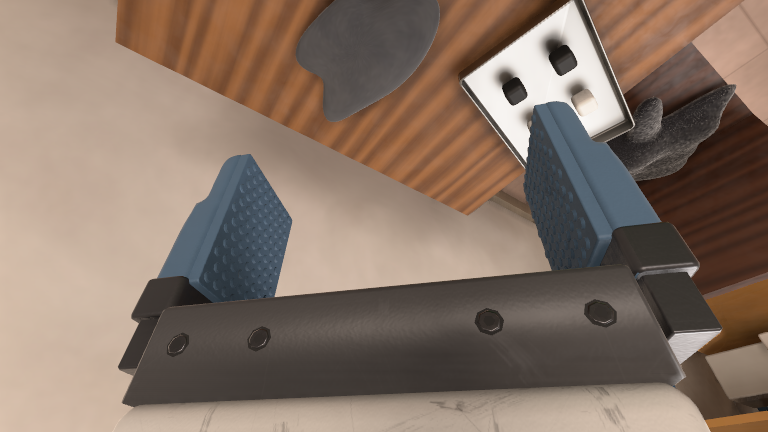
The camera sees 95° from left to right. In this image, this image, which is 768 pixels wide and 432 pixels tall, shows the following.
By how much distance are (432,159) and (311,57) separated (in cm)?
34.4

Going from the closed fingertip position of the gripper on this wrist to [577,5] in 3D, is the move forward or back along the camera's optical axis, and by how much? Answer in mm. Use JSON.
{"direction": "forward", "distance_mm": 438}

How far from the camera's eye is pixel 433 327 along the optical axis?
6.2 centimetres

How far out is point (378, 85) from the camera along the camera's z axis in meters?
0.657

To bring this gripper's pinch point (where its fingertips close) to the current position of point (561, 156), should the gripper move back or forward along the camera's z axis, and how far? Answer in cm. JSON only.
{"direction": "back", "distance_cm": 3.9}

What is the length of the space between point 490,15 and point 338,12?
252 millimetres

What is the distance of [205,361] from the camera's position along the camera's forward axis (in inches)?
2.64

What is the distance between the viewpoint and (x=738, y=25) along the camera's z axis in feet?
4.412

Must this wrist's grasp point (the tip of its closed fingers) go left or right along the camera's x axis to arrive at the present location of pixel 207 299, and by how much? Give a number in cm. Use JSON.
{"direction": "left", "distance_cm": 5.2}

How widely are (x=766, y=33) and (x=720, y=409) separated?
211.4 centimetres

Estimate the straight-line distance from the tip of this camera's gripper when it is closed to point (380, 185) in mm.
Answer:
1370

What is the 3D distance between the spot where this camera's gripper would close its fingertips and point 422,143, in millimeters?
678

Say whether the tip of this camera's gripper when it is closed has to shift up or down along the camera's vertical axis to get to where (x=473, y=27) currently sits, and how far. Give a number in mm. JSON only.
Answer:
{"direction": "up", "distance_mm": 306}

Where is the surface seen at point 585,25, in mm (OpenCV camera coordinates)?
(339, -321, 591)

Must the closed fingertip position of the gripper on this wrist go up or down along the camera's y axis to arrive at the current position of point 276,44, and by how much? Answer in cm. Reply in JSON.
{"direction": "up", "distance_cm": 29.0}

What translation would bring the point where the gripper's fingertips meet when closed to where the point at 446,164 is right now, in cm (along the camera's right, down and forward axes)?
(14.5, -10.6, 70.3)

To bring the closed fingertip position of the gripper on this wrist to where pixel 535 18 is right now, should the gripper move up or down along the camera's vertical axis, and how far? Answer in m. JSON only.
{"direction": "up", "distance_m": 0.309}

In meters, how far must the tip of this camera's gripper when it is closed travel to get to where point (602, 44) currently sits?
0.646

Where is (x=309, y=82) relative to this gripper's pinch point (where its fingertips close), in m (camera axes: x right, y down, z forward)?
(-0.148, -0.243, 0.552)

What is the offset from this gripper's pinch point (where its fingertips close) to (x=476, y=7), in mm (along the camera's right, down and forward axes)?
(149, -326, 447)
